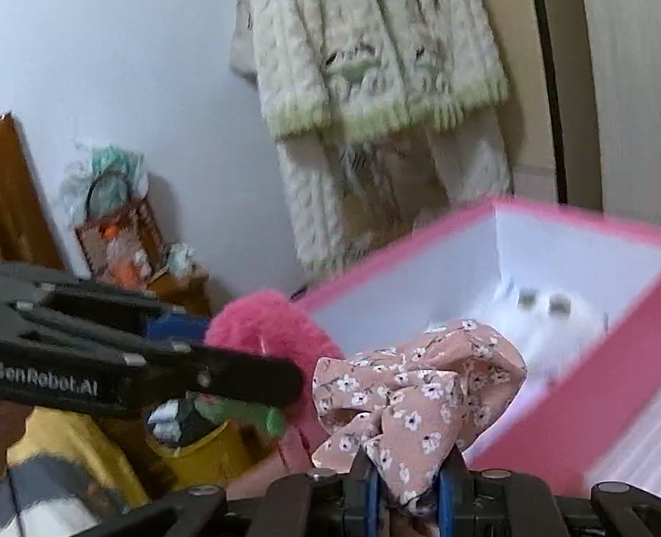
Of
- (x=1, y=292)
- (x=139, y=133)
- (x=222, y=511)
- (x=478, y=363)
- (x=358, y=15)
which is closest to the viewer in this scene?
(x=222, y=511)

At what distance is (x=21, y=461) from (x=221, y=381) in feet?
3.180

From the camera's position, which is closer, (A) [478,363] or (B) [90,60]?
(A) [478,363]

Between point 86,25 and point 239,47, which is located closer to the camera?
point 86,25

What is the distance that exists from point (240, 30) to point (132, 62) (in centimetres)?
32.9

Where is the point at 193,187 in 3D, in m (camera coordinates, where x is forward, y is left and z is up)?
(1.580, 0.416, 0.248)

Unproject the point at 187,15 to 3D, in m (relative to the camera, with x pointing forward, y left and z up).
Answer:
(1.415, 0.433, 0.743)

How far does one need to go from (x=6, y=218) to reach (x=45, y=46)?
473 millimetres

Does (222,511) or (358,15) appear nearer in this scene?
(222,511)

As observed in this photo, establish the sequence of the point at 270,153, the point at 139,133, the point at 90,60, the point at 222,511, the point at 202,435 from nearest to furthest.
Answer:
the point at 222,511 → the point at 202,435 → the point at 90,60 → the point at 139,133 → the point at 270,153

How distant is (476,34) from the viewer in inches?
42.81

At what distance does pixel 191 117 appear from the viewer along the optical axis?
1521 mm

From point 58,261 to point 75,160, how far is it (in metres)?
0.290

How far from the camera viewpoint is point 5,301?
6.34 inches

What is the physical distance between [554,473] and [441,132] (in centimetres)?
111.3

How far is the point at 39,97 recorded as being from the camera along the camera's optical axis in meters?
1.273

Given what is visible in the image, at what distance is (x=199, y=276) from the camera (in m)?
1.270

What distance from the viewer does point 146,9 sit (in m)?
1.346

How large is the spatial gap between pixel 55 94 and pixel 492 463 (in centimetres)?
147.5

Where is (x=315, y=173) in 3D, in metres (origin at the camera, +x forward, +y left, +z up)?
(1.132, 0.035, 0.201)

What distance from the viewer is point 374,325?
443 millimetres

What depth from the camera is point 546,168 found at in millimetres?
1246

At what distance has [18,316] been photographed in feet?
0.504
